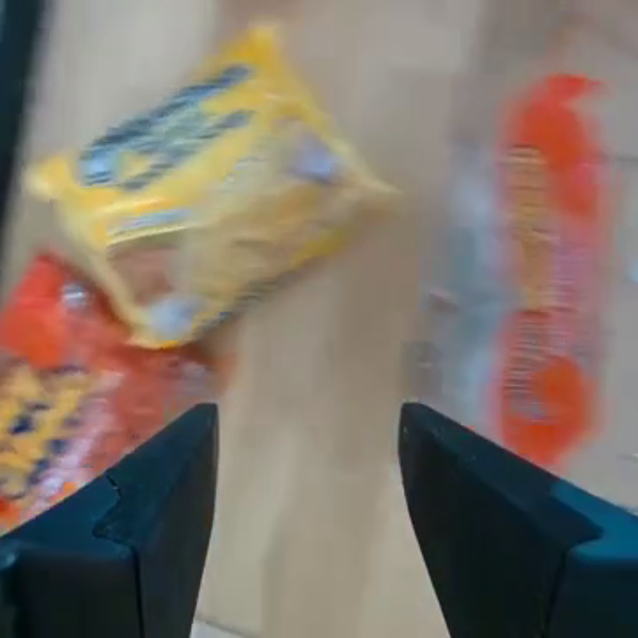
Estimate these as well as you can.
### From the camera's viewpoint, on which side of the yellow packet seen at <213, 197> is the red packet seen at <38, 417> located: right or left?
left

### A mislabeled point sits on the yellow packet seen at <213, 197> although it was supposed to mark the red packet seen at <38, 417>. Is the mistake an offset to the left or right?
right

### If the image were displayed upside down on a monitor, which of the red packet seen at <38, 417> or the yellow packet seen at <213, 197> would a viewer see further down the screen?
the yellow packet

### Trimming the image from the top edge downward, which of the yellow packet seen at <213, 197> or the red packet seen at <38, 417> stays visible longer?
the red packet

